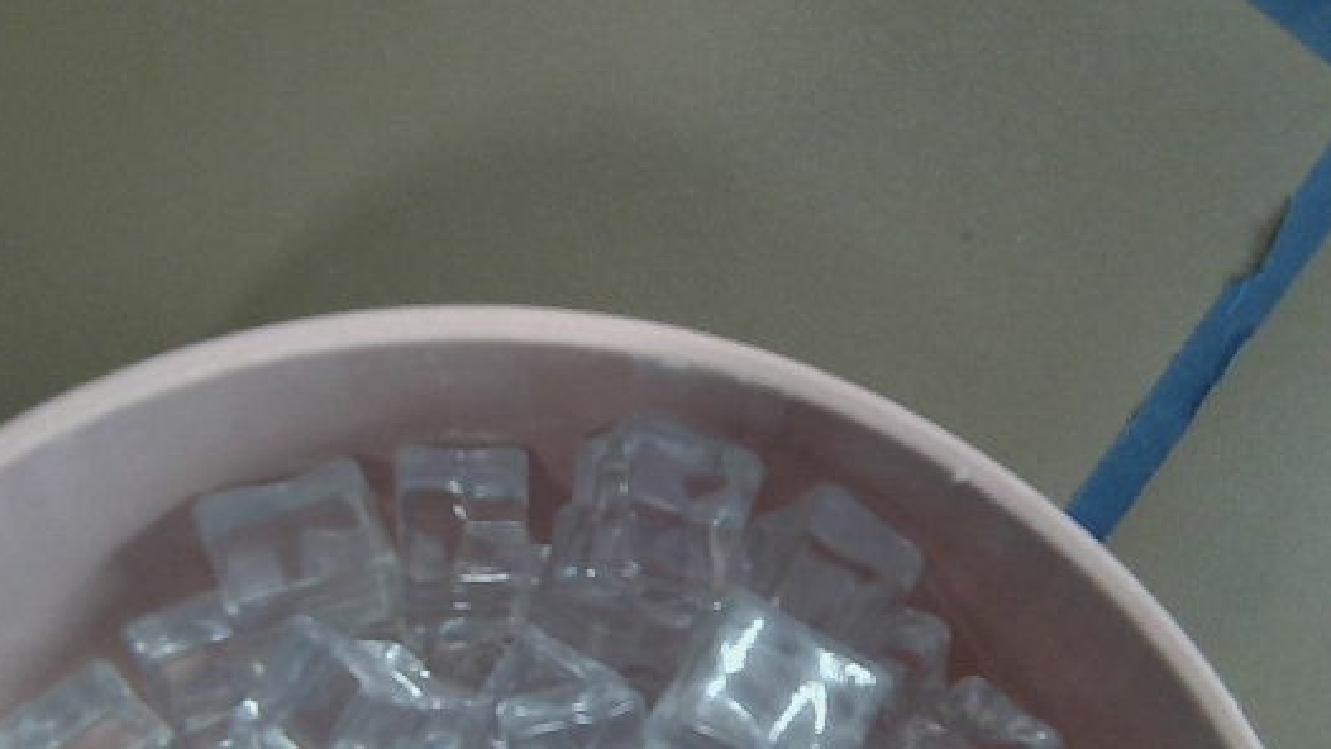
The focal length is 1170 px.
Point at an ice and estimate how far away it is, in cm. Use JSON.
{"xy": [299, 542], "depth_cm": 17.2}
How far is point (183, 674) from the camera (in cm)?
17.6
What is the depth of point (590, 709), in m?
0.16
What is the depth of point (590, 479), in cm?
17.0
